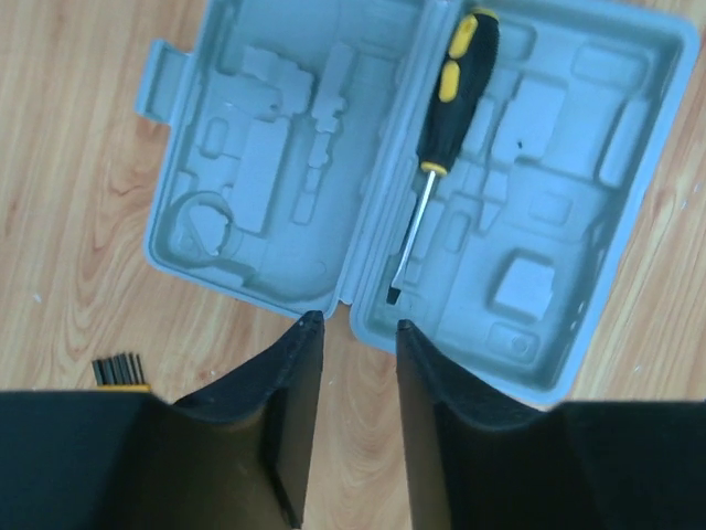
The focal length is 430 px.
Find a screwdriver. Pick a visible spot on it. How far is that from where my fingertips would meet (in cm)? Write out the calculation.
Where the fingertips would meet: at (357, 322), depth: about 14.9 cm
Screwdriver: at (469, 63), depth: about 21.2 cm
Forward = object depth - fingertip depth = 21.2 - 14.9 = 6.3 cm
Right of the fingertips: about 5.5 cm
Down from the fingertips: about -12.0 cm
Straight-line distance = sqrt(forward^2 + right^2 + down^2) = sqrt(6.3^2 + 5.5^2 + (-12.0)^2) = 14.6 cm
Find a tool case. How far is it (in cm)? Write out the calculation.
Location: (295, 104)
Edges: (151, 48), (635, 221)
Size in pixels = sqrt((635 - 151)^2 + (221 - 48)^2) = 514 px
True size: about 26.1 cm
Distance from the camera = focal length * true size / size in pixels = 430 * 26.1 / 514 = 21.8 cm
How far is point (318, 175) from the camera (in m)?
0.245
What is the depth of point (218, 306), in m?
0.271
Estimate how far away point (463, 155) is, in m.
0.227
